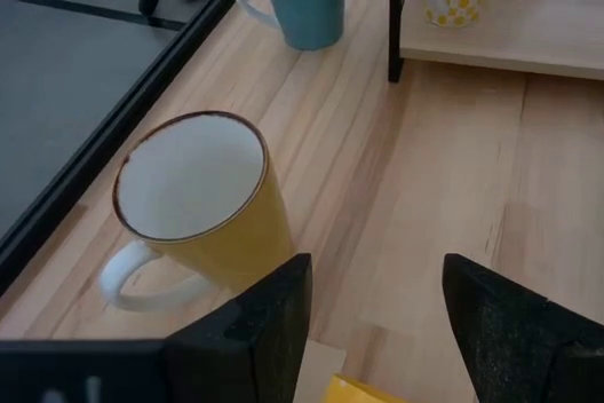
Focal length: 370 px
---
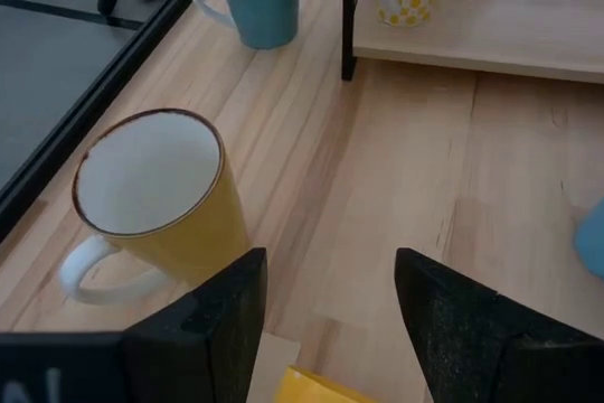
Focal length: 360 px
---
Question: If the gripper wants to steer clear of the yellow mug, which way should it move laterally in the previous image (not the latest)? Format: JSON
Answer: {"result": "right"}

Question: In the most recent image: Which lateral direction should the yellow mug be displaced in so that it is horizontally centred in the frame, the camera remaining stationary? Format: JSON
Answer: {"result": "right"}

